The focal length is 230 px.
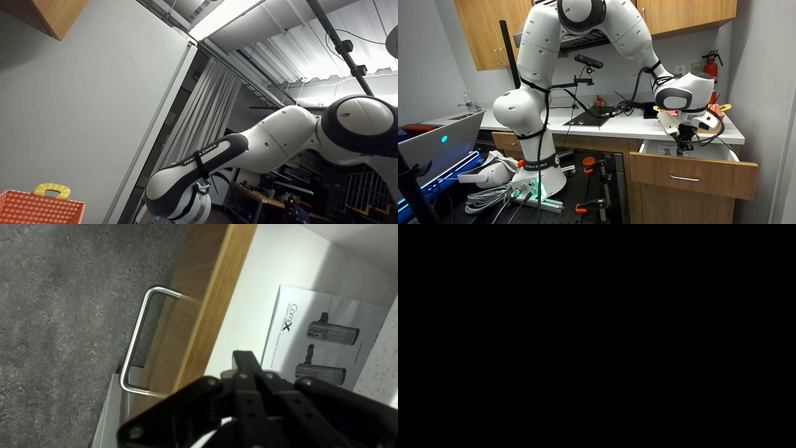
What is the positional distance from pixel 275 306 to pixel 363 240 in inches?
4.84

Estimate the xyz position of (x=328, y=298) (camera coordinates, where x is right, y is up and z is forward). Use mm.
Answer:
(175, 51, 310)

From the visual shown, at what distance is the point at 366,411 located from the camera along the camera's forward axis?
0.096 metres

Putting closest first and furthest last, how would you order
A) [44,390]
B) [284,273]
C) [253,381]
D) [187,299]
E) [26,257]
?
[253,381]
[187,299]
[284,273]
[26,257]
[44,390]

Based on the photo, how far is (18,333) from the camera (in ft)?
2.839

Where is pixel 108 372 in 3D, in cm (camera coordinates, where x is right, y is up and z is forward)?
(-39.5, -15.6, 98.2)

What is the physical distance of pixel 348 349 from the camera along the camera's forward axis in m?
0.344

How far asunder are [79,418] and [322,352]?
3.359 feet

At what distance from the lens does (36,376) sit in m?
0.912

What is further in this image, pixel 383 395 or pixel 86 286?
pixel 86 286

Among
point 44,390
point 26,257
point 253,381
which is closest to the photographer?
point 253,381

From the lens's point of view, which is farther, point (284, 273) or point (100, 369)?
point (100, 369)

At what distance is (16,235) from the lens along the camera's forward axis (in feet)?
2.632

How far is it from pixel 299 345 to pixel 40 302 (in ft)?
3.058

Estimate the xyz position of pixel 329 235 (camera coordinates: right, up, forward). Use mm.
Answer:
(161, 125, 283)

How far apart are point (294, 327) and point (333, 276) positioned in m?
0.089

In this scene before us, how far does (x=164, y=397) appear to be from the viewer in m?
0.170

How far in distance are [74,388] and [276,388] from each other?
1.036 m

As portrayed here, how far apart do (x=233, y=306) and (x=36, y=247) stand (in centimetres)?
88.1

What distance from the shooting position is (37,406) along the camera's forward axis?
939 millimetres

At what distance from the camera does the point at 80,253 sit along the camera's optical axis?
2.838ft

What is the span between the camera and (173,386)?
6.29 inches
